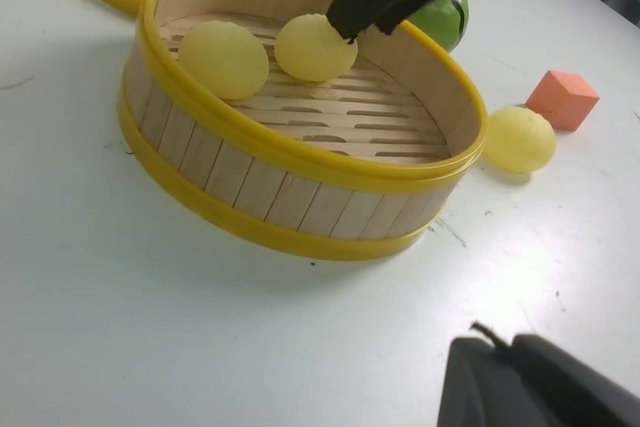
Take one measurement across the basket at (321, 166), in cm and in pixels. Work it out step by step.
Physical span ≈ 19.6 cm
Edge pixels: (136, 32), (448, 195)
Span in pixels = √((448 − 136)² + (195 − 32)²) = 352 px
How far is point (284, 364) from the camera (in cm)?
33.0
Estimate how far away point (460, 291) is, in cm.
41.1
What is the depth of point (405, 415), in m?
0.330
